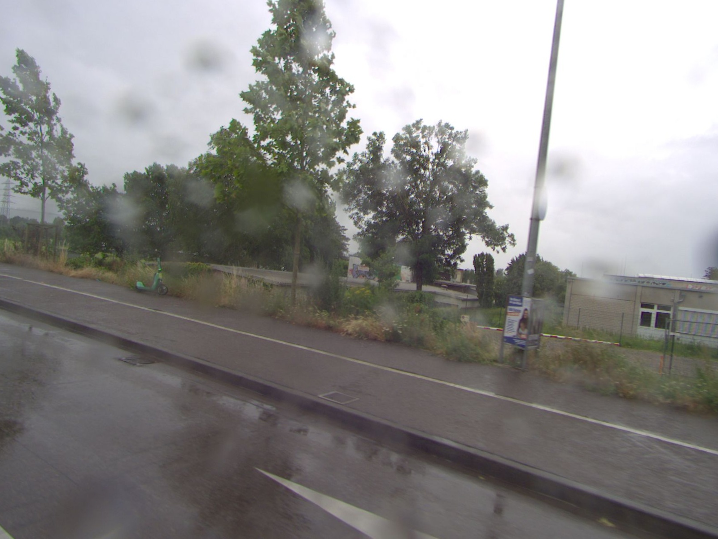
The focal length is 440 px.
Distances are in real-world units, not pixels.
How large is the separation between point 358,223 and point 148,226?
2997 centimetres

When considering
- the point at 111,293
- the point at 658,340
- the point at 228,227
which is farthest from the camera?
the point at 228,227

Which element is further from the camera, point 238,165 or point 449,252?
point 449,252

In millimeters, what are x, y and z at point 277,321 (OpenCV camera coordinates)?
(-1867, 1165, 10192)

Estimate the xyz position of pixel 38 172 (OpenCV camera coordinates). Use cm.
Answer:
(-1314, -383, 1840)

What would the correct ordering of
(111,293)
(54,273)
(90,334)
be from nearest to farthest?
(90,334)
(111,293)
(54,273)

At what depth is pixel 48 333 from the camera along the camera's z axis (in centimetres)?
719

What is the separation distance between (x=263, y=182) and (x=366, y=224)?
26648 mm

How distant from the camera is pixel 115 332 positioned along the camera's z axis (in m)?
7.33

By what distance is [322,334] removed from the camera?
9216 mm

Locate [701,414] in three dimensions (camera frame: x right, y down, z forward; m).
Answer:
(4.77, 1.94, 6.06)

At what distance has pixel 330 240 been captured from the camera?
65.1m

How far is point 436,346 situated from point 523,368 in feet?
5.61

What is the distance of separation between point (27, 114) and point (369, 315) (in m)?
16.3

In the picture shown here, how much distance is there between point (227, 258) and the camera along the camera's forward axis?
48301 millimetres

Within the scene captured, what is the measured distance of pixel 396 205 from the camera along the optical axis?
3636 centimetres

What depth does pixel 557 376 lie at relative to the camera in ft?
24.1

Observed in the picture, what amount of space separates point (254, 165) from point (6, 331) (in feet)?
20.2

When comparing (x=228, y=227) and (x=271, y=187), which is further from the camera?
(x=228, y=227)

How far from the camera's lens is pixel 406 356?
7.91 metres

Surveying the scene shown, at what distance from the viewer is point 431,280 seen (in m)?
36.3

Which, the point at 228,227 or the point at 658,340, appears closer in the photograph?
the point at 658,340

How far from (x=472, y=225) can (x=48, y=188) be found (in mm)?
29327
